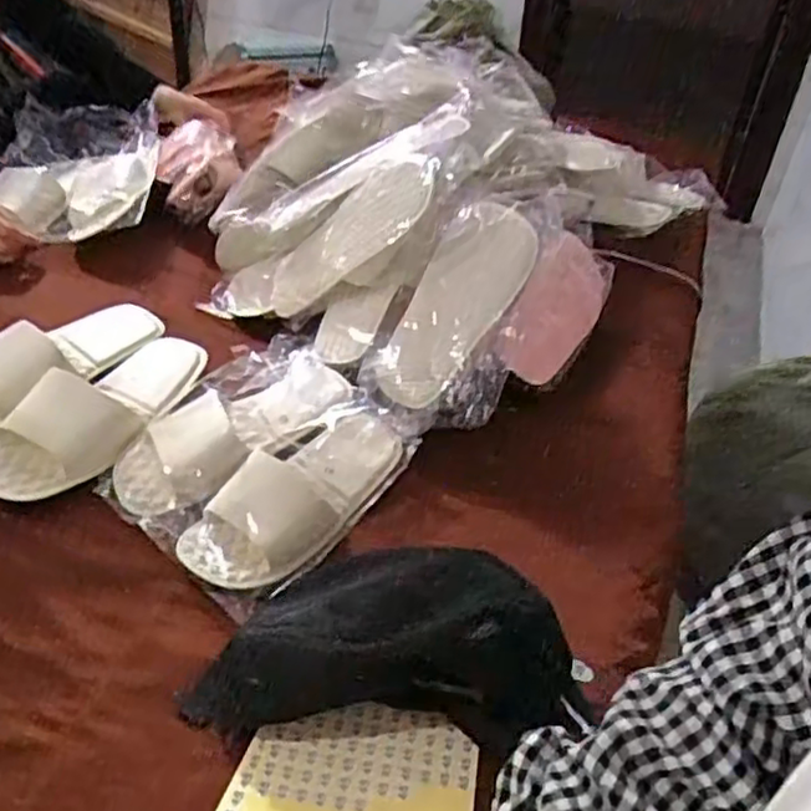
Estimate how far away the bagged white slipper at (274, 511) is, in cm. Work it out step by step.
Edges: (365, 411), (211, 585)
Real size parallel to the image plane ≈ 21.8 cm
Size in the image = √((365 − 211)² + (585 − 411)²) = 232 px
Focal length ≈ 800 px
Distance = focal length × real size ÷ size in the image = 800 × 21.8 ÷ 232 = 75.2 cm
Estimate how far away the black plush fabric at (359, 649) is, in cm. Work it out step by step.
Edges: (182, 695), (591, 721)
Real size parallel to the image plane ≈ 32.3 cm
Size in the image = √((591 − 182)² + (721 − 695)²) = 410 px
Distance = focal length × real size ÷ size in the image = 800 × 32.3 ÷ 410 = 63.0 cm
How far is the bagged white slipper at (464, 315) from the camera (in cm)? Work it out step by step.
Edges: (518, 211), (392, 401)
Real size parallel to the image plane ≈ 24.3 cm
Size in the image = √((518 − 392)² + (401 − 211)²) = 228 px
Distance = focal length × real size ÷ size in the image = 800 × 24.3 ÷ 228 = 85.3 cm
